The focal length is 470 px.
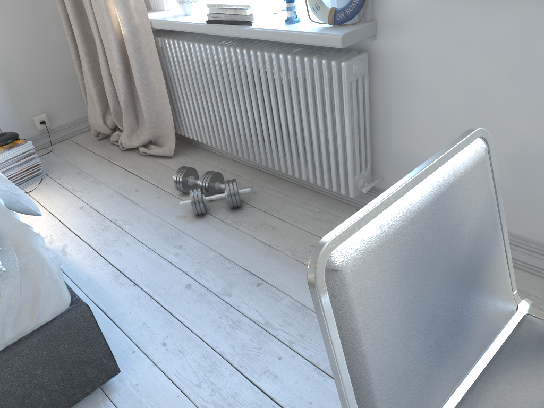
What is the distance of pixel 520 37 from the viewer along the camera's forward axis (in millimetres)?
1291

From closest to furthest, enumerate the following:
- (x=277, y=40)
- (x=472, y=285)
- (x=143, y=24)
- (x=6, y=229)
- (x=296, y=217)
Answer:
(x=472, y=285)
(x=6, y=229)
(x=277, y=40)
(x=296, y=217)
(x=143, y=24)

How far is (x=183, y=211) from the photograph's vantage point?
2.20 m

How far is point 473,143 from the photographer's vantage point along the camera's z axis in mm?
715

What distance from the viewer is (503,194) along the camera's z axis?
5.09ft

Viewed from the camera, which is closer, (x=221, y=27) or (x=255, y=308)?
(x=255, y=308)

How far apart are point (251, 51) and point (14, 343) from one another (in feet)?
4.43

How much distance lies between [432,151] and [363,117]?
279mm

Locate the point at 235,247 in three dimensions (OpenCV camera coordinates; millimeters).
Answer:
(-149, 142, 1899)

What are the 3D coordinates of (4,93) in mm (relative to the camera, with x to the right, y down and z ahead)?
(-1651, -734, 2908)

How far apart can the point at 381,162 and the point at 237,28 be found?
0.77 metres

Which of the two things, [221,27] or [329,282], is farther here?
[221,27]

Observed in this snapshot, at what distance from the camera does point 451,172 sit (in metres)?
0.67

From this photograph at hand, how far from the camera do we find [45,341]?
120cm

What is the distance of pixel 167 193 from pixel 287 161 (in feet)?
2.21

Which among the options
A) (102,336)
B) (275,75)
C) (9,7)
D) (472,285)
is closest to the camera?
(472,285)

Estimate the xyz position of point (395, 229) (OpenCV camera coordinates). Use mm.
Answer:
(158, 22, 601)

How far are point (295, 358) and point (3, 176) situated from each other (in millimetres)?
1386

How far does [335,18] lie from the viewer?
1588 mm

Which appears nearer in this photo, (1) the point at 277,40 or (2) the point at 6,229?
(2) the point at 6,229

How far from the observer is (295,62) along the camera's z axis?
1.78m

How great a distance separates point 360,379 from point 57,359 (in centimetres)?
95

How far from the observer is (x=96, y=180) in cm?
260
